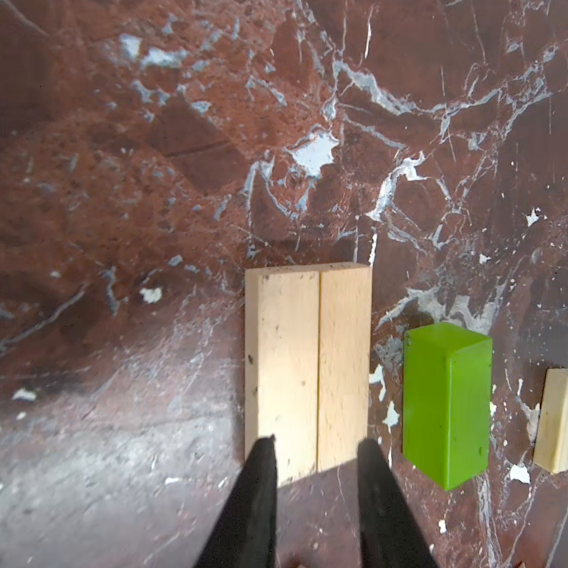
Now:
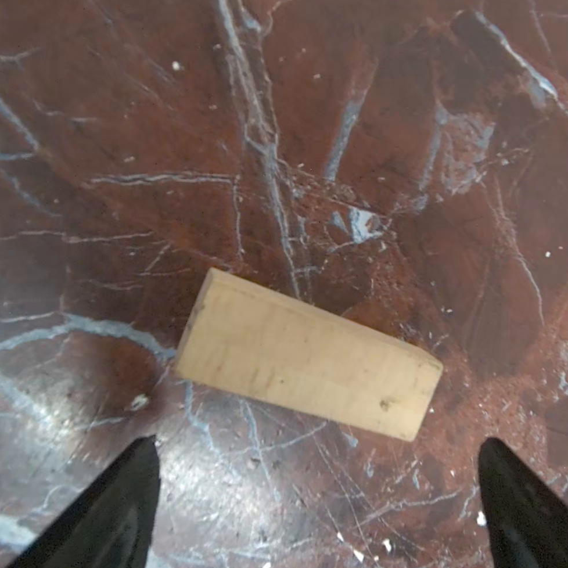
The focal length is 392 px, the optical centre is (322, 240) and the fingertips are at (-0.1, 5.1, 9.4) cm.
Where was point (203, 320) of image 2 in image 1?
out of view
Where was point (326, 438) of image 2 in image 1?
out of view
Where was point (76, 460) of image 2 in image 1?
out of view
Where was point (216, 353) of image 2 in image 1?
out of view
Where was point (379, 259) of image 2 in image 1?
out of view
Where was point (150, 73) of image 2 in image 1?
out of view
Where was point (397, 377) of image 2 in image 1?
out of view
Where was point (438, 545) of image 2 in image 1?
[107, 352]
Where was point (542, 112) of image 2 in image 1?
out of view
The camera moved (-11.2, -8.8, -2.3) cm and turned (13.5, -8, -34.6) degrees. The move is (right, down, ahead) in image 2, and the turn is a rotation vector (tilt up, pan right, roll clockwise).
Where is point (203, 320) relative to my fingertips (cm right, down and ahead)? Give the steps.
Same point in image 1: out of view, so can't triangulate
Depth by eye ≈ 9.6 cm
Right of the camera ≈ -2.9 cm
Down from the camera ≈ 1.8 cm
Offset = (right, down, depth) − fingertips = (-2.9, 1.8, 9.6) − (-0.1, 5.1, 9.4) = (-2.8, -3.3, 0.2) cm
If I closed now, would that point be between the fingertips? no
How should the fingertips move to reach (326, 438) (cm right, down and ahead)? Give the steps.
Same point in image 1: out of view, so can't triangulate
Depth by eye ≈ 12.8 cm
Right of the camera ≈ 0.2 cm
Down from the camera ≈ 6.0 cm
Offset = (right, down, depth) − fingertips = (0.2, 6.0, 12.8) − (-0.1, 5.1, 9.4) = (0.3, 0.9, 3.4) cm
If I closed now, would that point be between the fingertips? no
